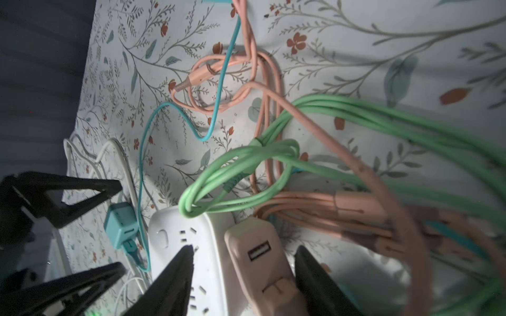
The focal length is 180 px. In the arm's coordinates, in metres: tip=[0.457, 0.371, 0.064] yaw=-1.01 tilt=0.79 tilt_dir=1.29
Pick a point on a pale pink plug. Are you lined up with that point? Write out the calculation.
Pale pink plug: at (263, 260)
Going straight down, the gripper lands at: (243, 253)
Error right in the picture: about 0.008 m
Error up in the picture: about -0.004 m
Picture right, in the arm's axes = (cos(yaw), sin(yaw)) = (cos(-1.01), sin(-1.01)) = (0.532, -0.847)
Picture up, in the arm's axes = (-sin(yaw), cos(yaw)) = (0.847, 0.532)
Move = error right * picture right + error up * picture up = 0.008 * (0.532, -0.847) + (-0.004) * (0.847, 0.532) = (0.001, -0.009) m
New position = tip + move = (0.457, 0.371) + (0.001, -0.009) = (0.458, 0.362) m
Length of the move = sqrt(0.001^2 + (-0.009)^2) = 0.009 m
Lined up (within 0.02 m)? 0.009 < 0.02, so yes
